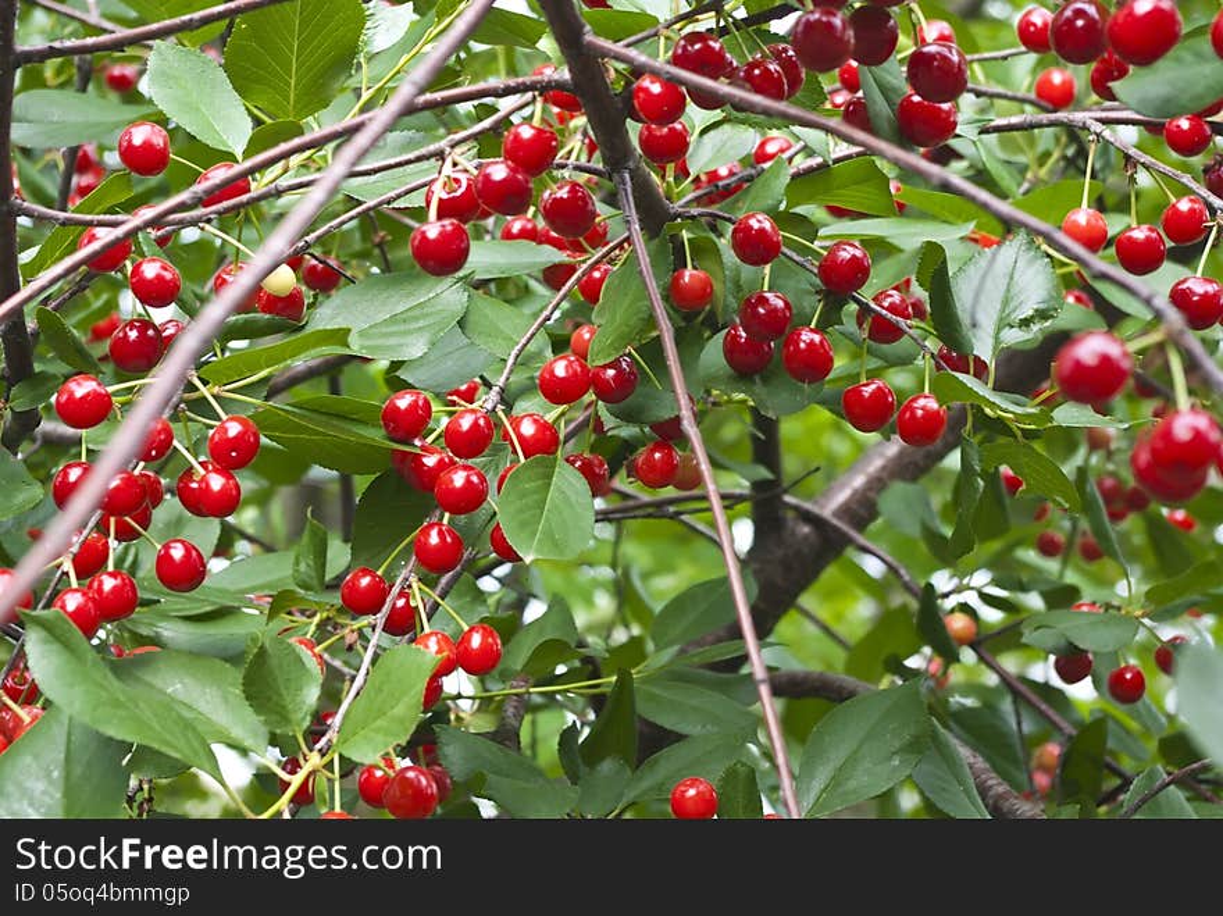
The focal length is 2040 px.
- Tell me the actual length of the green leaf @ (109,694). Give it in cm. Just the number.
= 7
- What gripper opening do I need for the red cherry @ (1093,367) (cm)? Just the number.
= 2
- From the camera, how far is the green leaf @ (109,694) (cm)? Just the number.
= 57
